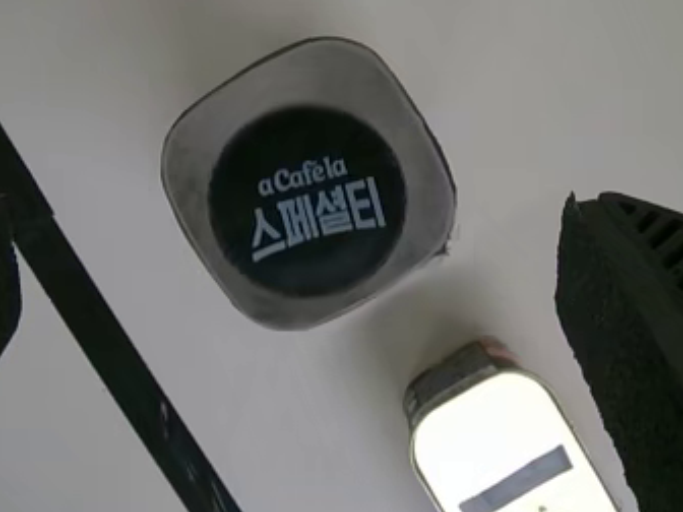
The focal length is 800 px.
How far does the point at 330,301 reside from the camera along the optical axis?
0.16m

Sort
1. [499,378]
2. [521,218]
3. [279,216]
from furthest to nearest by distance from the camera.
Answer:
[521,218]
[499,378]
[279,216]

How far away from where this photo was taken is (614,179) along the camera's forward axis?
322 millimetres

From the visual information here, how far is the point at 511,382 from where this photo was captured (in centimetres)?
28.4

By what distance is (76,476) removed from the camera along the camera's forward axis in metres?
0.33

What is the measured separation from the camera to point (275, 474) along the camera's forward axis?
33.7 centimetres

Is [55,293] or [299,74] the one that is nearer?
[299,74]

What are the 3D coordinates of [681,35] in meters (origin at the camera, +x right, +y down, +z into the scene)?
(0.138, -0.089, 0.313)

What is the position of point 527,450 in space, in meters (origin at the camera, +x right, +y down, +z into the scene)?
(0.066, 0.068, 0.290)

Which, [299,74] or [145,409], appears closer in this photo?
[299,74]

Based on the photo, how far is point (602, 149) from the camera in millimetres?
320

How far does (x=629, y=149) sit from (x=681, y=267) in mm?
243

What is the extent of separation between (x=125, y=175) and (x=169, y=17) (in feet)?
0.21

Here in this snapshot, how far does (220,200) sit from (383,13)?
18.0 cm

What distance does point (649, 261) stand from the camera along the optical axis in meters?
0.10

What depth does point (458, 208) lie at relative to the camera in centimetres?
32.1

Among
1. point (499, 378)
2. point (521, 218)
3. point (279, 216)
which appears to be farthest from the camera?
point (521, 218)

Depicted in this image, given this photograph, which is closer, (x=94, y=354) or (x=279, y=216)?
(x=279, y=216)

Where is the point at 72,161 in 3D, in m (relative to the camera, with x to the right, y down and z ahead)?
(-0.106, -0.038, 0.313)

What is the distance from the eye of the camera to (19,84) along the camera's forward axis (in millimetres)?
307

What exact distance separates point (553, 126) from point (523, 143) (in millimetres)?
14

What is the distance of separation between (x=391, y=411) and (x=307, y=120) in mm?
205

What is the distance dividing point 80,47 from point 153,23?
1.19 inches
